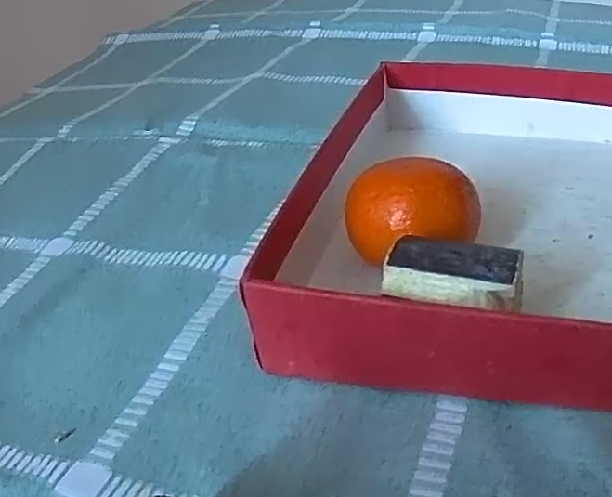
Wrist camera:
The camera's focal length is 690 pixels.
- For the surface at (44, 172) and the surface at (295, 45), which is farther from the camera?
= surface at (295, 45)
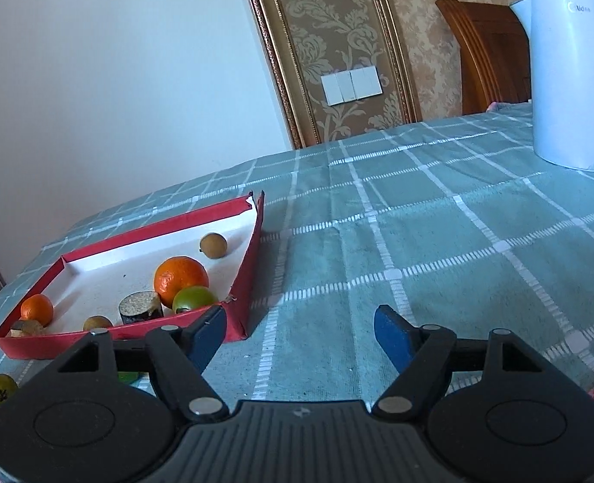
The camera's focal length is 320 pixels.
- For the surface at (448, 300) and the surface at (438, 99), which is farther from the camera?
= surface at (438, 99)
